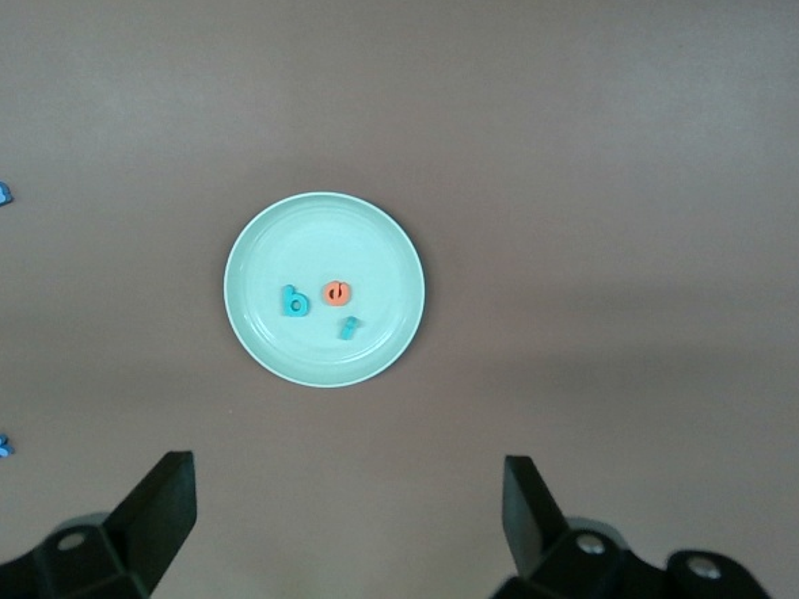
Input: Is the blue plate @ (311, 240) sitting left or right of the fingertips?
Output: Left.
